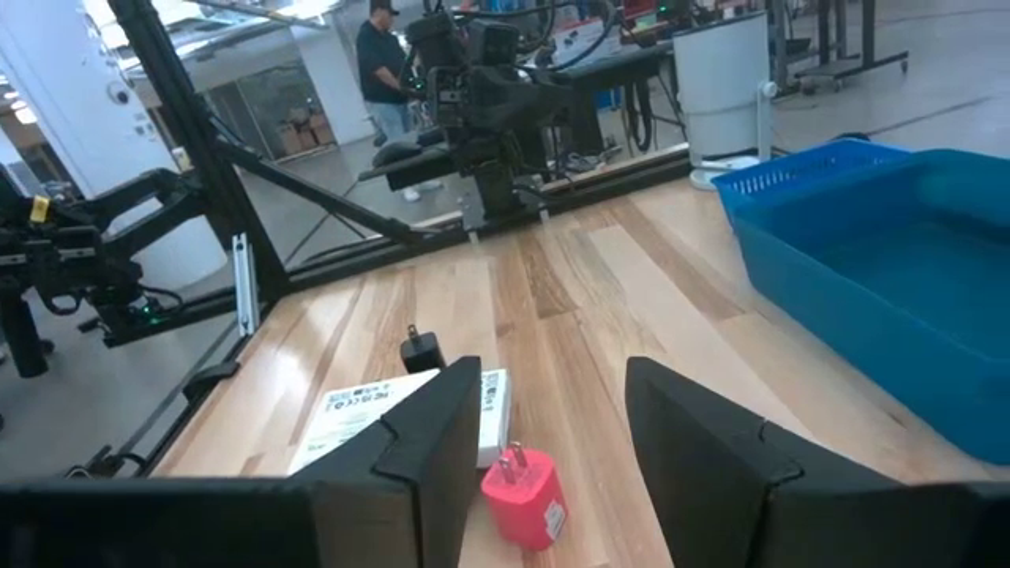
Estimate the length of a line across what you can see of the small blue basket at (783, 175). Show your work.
True span ≈ 15.9 cm
Opposite edges: (721, 202), (869, 144)
Span in pixels = √((869 − 721)² + (202 − 144)²) = 159 px
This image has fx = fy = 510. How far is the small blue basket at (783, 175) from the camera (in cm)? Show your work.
Distance = focal length × true span ÷ span in pixels = 510 × 15.9 ÷ 159 = 51.0 cm
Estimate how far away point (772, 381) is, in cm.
33.8
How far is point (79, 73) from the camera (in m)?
3.239
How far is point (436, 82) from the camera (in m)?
0.531
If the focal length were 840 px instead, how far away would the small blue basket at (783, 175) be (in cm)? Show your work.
Distance = focal length × true span ÷ span in pixels = 840 × 15.9 ÷ 159 = 84.0 cm
